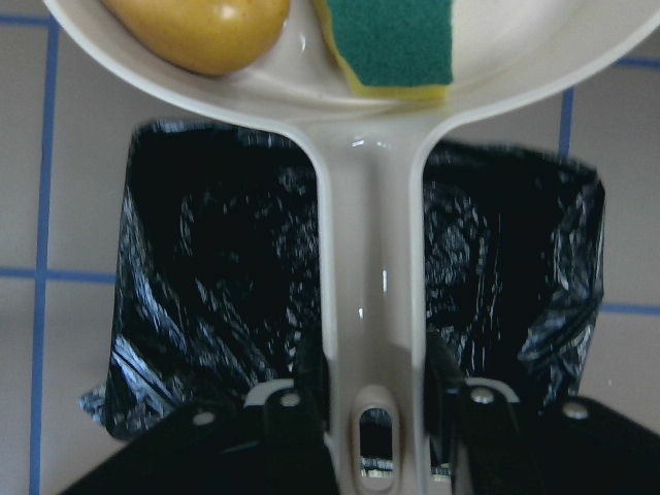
1. Please tell me whether pixel (x=552, y=110) or pixel (x=488, y=388) is farther from the camera.
Pixel (x=552, y=110).
2. Please tell me whether pixel (x=102, y=182) or pixel (x=465, y=434) is farther from the camera.
Pixel (x=102, y=182).
3. Please tell me whether pixel (x=63, y=152) or pixel (x=393, y=127) is farther from the camera.
Pixel (x=63, y=152).
4. Compute the depth of pixel (x=167, y=143) in camera coordinates.
35.1 centimeters.
5. How far is it from pixel (x=465, y=434) over to pixel (x=552, y=110)?
43.2 centimeters.
